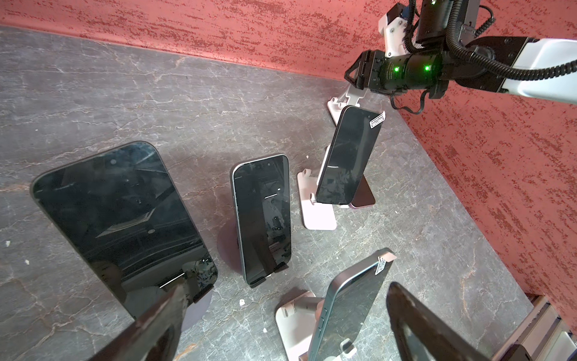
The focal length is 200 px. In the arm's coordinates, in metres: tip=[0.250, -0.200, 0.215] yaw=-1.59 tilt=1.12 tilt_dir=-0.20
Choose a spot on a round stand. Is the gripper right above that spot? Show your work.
Round stand: at (227, 238)
Where the gripper would land: (227, 317)
Gap right in the image: about -0.016 m
Gap up in the image: about 0.092 m
Image right, in the arm's axes = (cos(yaw), sin(yaw)) = (cos(-1.59), sin(-1.59)) = (-0.019, -1.000)
Image up, in the arm's axes = (-sin(yaw), cos(yaw)) = (1.000, -0.019)
Move = gap right * image right + gap up * image up = -0.016 * (-0.019, -1.000) + 0.092 * (1.000, -0.019) = (0.092, 0.014) m
New position = tip + move = (0.250, -0.200) + (0.092, 0.014) = (0.342, -0.186) m
Length of the move = sqrt(0.092^2 + 0.014^2) = 0.093 m
Lined up (within 0.02 m)? 0.093 >= 0.02, so no
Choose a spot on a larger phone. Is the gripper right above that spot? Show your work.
Larger phone: at (259, 177)
Where the gripper would land: (227, 317)
Gap right in the image: about -0.002 m
Gap up in the image: about 0.112 m
Image right, in the arm's axes = (cos(yaw), sin(yaw)) = (cos(-1.59), sin(-1.59)) = (-0.019, -1.000)
Image up, in the arm's axes = (-sin(yaw), cos(yaw)) = (1.000, -0.019)
Move = gap right * image right + gap up * image up = -0.002 * (-0.019, -1.000) + 0.112 * (1.000, -0.019) = (0.112, 0.000) m
New position = tip + move = (0.250, -0.200) + (0.112, 0.000) = (0.362, -0.200) m
Length of the move = sqrt(0.112^2 + 0.000^2) = 0.112 m
Lined up (within 0.02 m)? 0.112 >= 0.02, so no
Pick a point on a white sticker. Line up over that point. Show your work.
White sticker: at (377, 121)
Where the gripper would land: (227, 317)
Gap right in the image: about 0.158 m
Gap up in the image: about 0.223 m
Image right, in the arm's axes = (cos(yaw), sin(yaw)) = (cos(-1.59), sin(-1.59)) = (-0.019, -1.000)
Image up, in the arm's axes = (-sin(yaw), cos(yaw)) = (1.000, -0.019)
Move = gap right * image right + gap up * image up = 0.158 * (-0.019, -1.000) + 0.223 * (1.000, -0.019) = (0.220, -0.162) m
New position = tip + move = (0.250, -0.200) + (0.220, -0.162) = (0.470, -0.362) m
Length of the move = sqrt(0.220^2 + (-0.162)^2) = 0.273 m
Lined up before moving (within 0.02 m)? 0.273 >= 0.02, so no
